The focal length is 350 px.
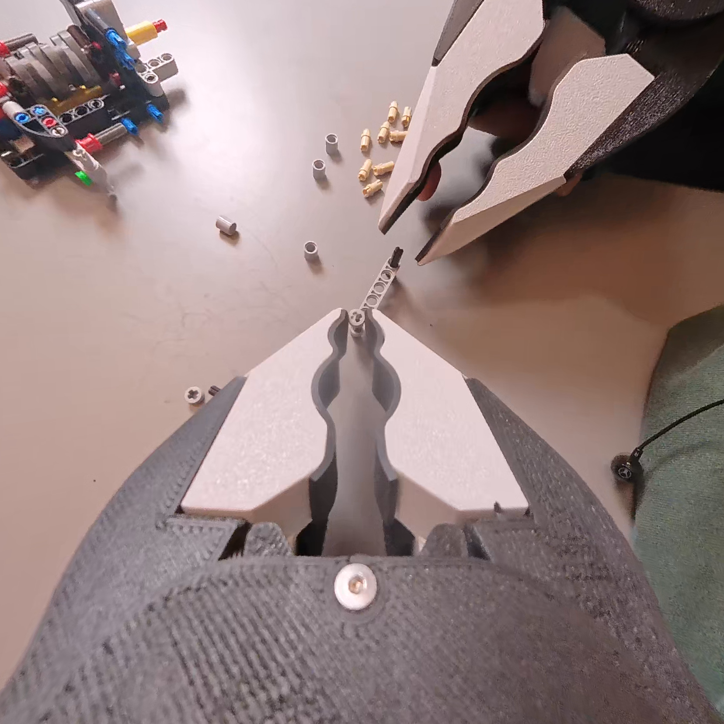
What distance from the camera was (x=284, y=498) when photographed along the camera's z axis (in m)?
0.067

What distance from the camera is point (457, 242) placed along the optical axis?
153 mm

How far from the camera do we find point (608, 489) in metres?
0.178

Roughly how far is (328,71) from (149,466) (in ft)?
0.842

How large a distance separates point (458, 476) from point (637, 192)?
0.257 m

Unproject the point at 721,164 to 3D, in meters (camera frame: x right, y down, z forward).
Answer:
(0.227, -0.126, 0.220)

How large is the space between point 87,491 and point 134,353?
62 mm

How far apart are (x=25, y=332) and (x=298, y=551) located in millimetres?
161

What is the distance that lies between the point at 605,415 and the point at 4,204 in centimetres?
32.8

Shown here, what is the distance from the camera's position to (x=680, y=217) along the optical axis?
0.223m

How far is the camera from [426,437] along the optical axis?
80 millimetres

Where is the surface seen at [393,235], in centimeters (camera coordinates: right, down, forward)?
(1.8, -7.3, 19.7)

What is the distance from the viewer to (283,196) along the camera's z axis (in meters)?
0.194

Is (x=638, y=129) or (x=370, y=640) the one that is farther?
(x=638, y=129)

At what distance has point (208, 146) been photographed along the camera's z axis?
196 mm

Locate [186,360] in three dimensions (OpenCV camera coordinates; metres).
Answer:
(-0.084, -0.001, 0.168)

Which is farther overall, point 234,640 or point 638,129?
point 638,129

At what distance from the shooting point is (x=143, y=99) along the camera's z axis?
0.621 ft

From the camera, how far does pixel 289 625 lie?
0.048m

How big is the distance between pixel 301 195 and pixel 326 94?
0.077 m

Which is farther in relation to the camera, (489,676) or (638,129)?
(638,129)
